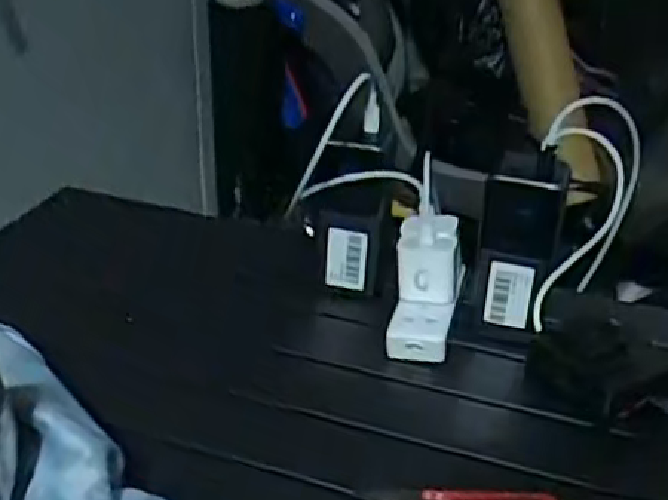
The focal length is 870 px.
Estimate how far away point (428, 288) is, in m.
0.61
